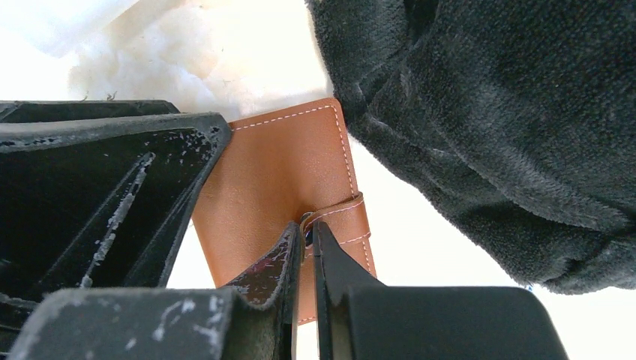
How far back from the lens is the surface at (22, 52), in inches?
about 5.4 in
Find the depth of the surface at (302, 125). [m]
about 0.142 m
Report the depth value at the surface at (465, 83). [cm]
about 9.7 cm
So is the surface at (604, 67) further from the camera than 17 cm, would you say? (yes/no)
no
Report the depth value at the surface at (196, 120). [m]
about 0.116 m
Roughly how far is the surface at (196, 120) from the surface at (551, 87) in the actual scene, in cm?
about 10.9 cm
